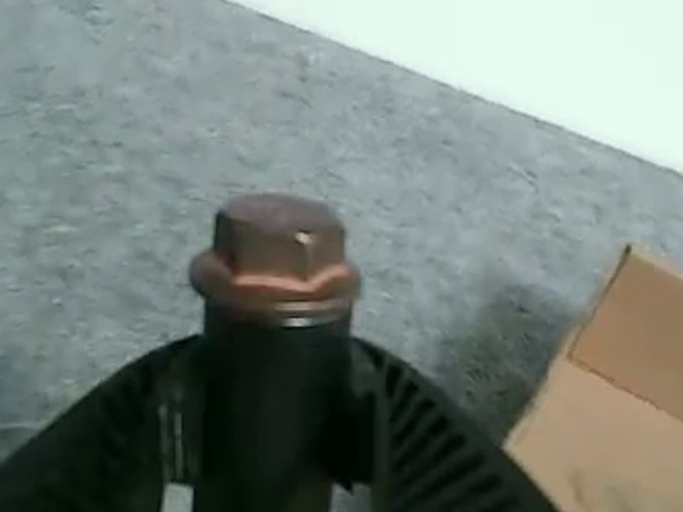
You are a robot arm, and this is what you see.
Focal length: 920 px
(1) Find the depth of the copper bolt @ (278, 258). I need it in centimetres. Roughly is fine. Format: JSON
Solution: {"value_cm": 11}
(2) How far back from the lens is the black sleeve @ (261, 453) in centimetres? Roughly is fine. Format: JSON
Solution: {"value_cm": 11}
(3) How much distance lies between the black sleeve @ (261, 453) and the surface at (626, 125), point to point in centimetres? Roughly is fine. Format: JSON
Solution: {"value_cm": 37}
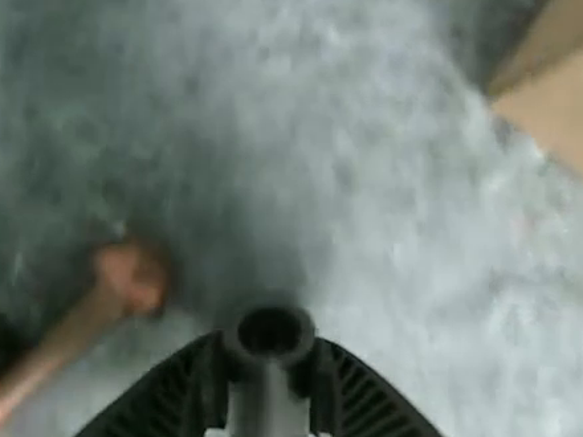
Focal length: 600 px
(4) Find the depth of the surface at (263, 258). I need it in centimetres. Roughly is fine. Format: JSON
Solution: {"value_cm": 13}
(5) How far back from the lens is the dark sleeve @ (269, 416) in centimetres? Roughly is fine. Format: JSON
Solution: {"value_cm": 11}
(6) How much distance lies between the surface at (411, 432) and the dark sleeve @ (269, 416), point to point in centimetres? Roughly is fine. Format: JSON
Solution: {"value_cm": 3}
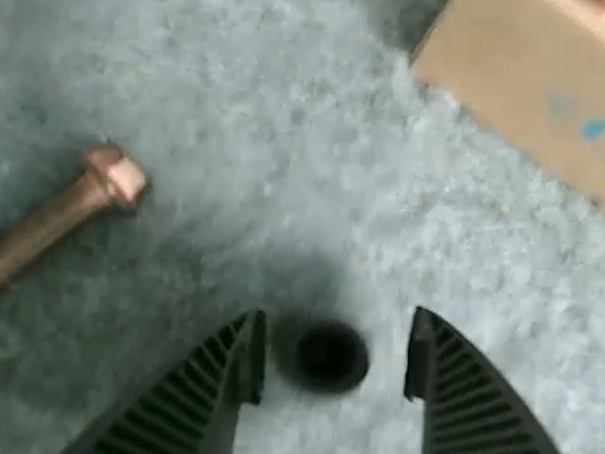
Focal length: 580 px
(7) Find the depth of the mat @ (271, 105). I need it in centimetres. Roughly is fine. Format: JSON
Solution: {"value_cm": 15}
(8) How far back from the lens is the upright sleeve @ (329, 358) in centimetres? Roughly is fine. Format: JSON
Solution: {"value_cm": 14}
(9) How much distance lies between the surface at (225, 206) and the surface at (293, 328), point to point in centimetres? Roughly is fine. Format: JSON
Solution: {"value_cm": 3}
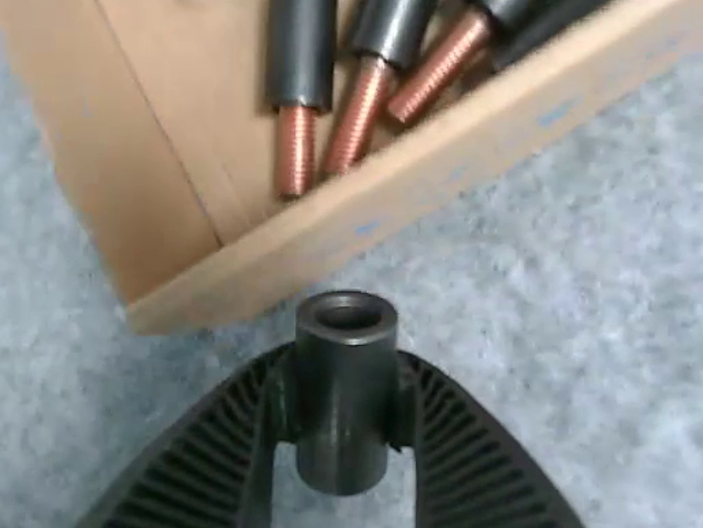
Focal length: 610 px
(10) Find the depth of the surface at (646, 387). I need it in centimetres. Roughly is fine. Format: JSON
Solution: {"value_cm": 13}
(11) How far back from the lens is the dark sleeve @ (342, 421) in centimetres? Roughly is fine. Format: JSON
Solution: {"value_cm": 11}
(12) How much distance lies between the surface at (252, 192) and the dark sleeve @ (342, 421), point to point in centimetres? Roughly is fine. Format: JSON
Solution: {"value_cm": 8}
